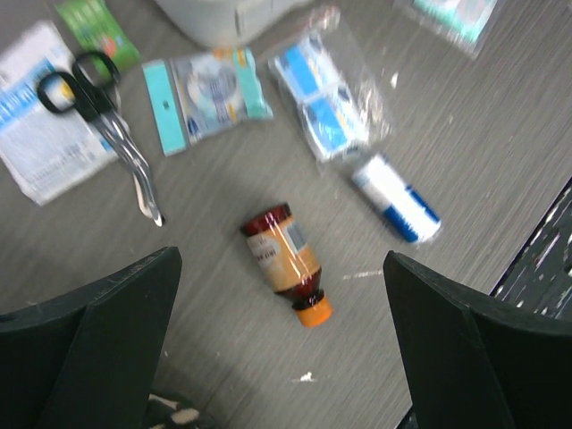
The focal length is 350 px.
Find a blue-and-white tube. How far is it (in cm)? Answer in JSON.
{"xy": [394, 197], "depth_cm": 28.7}
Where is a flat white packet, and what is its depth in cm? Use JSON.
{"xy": [40, 116], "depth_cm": 27.3}
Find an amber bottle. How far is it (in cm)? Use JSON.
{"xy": [286, 264], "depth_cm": 26.8}
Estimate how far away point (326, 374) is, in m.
0.319
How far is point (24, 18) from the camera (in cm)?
28.7
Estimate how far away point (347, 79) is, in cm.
30.5
